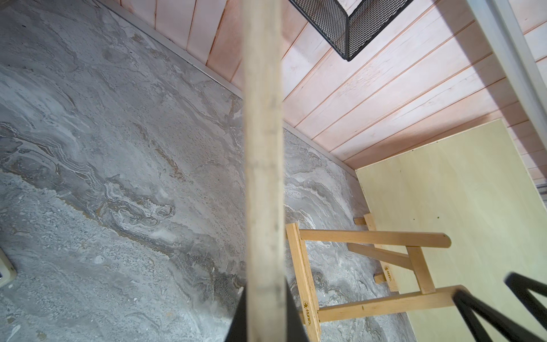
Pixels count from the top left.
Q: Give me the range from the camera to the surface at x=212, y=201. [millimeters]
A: 359 millimeters
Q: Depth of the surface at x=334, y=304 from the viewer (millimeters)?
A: 432 millimeters
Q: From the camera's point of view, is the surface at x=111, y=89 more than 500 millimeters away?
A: No
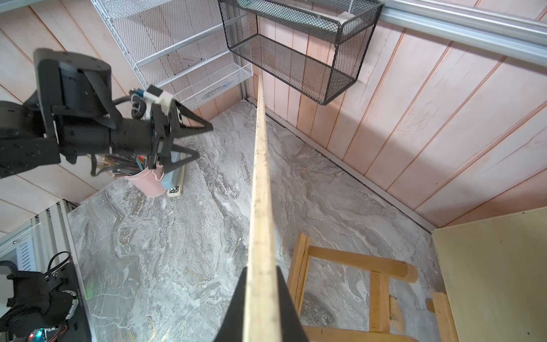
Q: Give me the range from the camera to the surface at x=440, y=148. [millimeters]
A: 403 millimeters
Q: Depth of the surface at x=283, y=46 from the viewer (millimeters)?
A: 517 millimeters
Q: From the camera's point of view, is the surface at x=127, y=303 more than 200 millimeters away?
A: Yes
